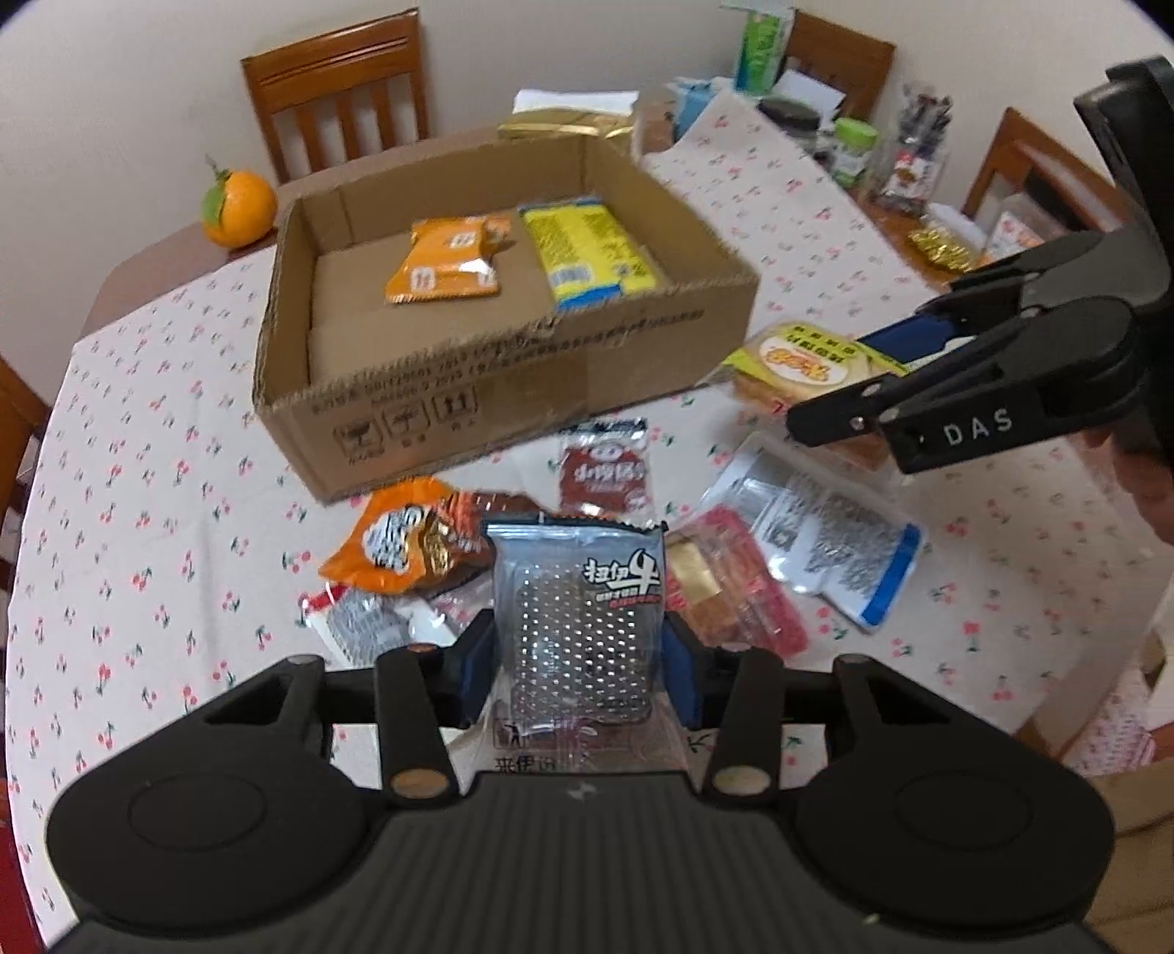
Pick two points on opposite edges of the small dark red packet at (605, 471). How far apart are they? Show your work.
Actual size: about 4.5 cm
Edge pixels: (559, 471), (648, 471)
Size in pixels = 648 - 559 = 89 px
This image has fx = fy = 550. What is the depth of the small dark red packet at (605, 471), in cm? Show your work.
Distance from the camera = focal length * actual size / size in pixels = 550 * 4.5 / 89 = 27.8 cm
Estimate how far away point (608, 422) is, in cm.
29.5
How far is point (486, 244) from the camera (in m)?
0.34
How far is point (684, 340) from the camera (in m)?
0.27
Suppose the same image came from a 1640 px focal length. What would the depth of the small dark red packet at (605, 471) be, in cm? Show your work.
Distance from the camera = focal length * actual size / size in pixels = 1640 * 4.5 / 89 = 82.9 cm
